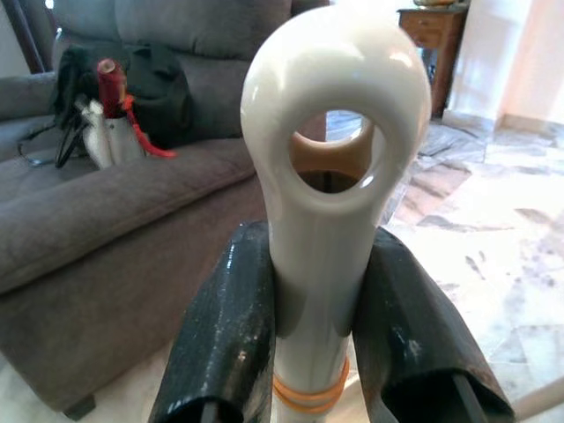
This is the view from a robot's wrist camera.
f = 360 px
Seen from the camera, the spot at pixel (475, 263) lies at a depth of 1250 millimetres.
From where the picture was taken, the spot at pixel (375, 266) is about 79 millimetres away.
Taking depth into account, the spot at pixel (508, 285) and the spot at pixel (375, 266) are 1304 millimetres apart.
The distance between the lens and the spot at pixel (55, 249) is 583 millimetres.
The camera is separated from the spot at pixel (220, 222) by 840 millimetres.
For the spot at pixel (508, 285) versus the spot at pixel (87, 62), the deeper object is the spot at pixel (508, 285).
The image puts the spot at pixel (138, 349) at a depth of 818 millimetres.
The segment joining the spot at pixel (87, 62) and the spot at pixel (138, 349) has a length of 682 millimetres.
